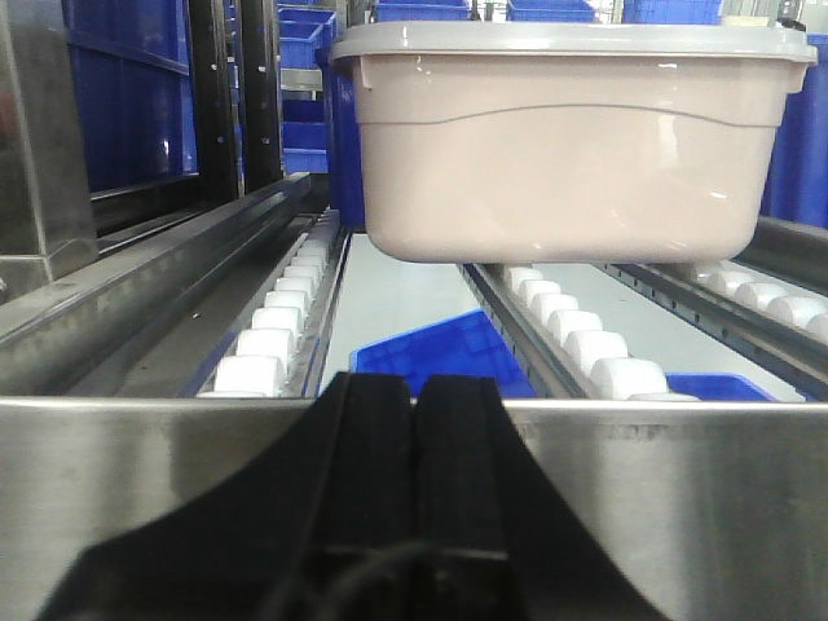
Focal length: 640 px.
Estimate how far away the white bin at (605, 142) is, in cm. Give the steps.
Physical size: about 28.6 cm
Edge pixels: (361, 142), (773, 142)
Size in pixels = 773 - 361 = 412 px
Depth = focal length * physical size / size in pixels = 640 * 28.6 / 412 = 44.4 cm
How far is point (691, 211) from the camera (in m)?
0.448
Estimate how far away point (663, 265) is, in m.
0.494
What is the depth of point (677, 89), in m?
0.416
